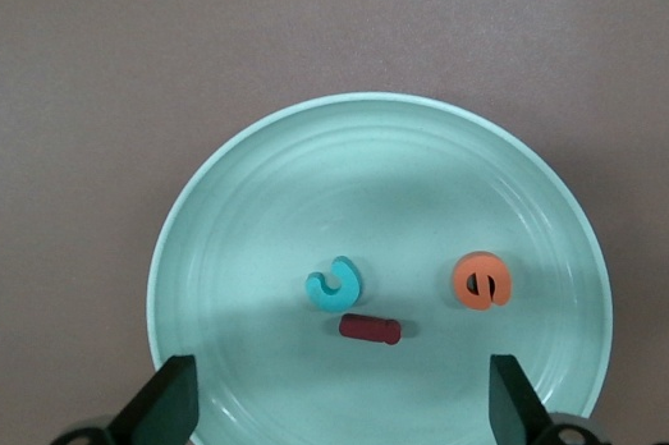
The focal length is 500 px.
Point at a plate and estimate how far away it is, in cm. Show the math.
Location: (402, 184)
Edges: (149, 286), (608, 286)
Apparent span = 608 − 149 = 459 px
Actual span ≈ 19.3 cm
Depth = focal length × actual span ÷ apparent span = 500 × 19.3 ÷ 459 = 21.0 cm
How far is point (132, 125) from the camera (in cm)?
23.3
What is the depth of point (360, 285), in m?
0.227
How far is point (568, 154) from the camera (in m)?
0.222
